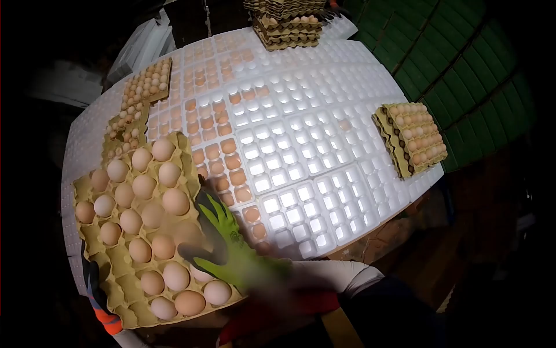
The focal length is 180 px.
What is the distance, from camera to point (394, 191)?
568 mm

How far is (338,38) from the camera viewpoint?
2.637ft

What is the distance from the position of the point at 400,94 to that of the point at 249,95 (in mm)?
796

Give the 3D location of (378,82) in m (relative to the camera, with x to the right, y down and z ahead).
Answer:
(0.542, -0.475, 0.718)

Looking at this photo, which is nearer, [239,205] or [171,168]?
[171,168]

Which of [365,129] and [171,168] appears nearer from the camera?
[171,168]

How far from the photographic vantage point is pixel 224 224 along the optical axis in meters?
0.238

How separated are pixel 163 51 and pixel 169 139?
2428 millimetres

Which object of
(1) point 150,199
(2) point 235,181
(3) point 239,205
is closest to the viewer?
(1) point 150,199

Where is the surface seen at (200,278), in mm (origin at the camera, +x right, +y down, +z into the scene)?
(-103, 145, 201)

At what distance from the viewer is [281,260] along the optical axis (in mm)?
248

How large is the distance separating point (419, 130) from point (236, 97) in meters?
0.731

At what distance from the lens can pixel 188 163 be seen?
278mm

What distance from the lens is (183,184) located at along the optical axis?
0.777 ft

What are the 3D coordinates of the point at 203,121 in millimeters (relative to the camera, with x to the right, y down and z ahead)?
(-267, -199, 616)

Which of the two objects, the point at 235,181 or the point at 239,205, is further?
the point at 235,181

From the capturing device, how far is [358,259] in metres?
1.236

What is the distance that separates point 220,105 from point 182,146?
15.95 inches

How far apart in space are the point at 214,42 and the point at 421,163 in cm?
112.0

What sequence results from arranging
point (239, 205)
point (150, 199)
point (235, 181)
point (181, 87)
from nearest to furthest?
1. point (150, 199)
2. point (239, 205)
3. point (235, 181)
4. point (181, 87)

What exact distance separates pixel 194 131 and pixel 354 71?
801 millimetres

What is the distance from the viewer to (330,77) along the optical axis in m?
0.697

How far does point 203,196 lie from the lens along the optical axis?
0.265 meters
